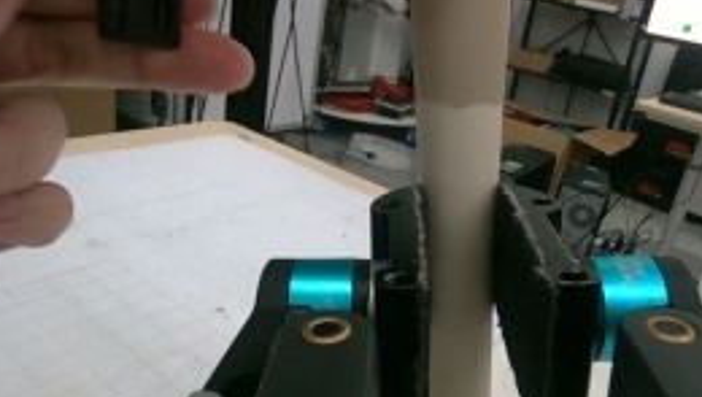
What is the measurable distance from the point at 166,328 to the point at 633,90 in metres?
2.95

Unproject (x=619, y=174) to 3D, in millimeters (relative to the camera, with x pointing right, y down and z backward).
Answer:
(1271, -115, -2682)

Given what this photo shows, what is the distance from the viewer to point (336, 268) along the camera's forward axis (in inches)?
3.34

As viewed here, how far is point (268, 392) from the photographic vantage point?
0.06m

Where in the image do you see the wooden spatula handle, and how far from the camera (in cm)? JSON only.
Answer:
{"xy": [460, 163], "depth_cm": 8.5}

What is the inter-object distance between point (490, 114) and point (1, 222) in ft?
0.42

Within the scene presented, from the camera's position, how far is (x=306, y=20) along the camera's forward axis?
2599 millimetres

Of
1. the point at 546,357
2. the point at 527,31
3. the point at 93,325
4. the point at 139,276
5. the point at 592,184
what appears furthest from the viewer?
the point at 527,31

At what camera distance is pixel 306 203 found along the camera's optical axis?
57.5 cm

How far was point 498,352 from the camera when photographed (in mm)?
361

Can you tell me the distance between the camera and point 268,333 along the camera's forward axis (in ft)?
0.26

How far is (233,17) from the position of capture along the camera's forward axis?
154.8cm

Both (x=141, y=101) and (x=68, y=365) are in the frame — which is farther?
(x=141, y=101)

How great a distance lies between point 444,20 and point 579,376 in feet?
0.17

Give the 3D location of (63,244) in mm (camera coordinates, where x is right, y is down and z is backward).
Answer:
(-210, 34, -447)

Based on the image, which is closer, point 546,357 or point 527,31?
point 546,357

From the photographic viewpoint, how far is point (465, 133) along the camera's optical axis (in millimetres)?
84

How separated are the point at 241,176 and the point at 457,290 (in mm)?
542
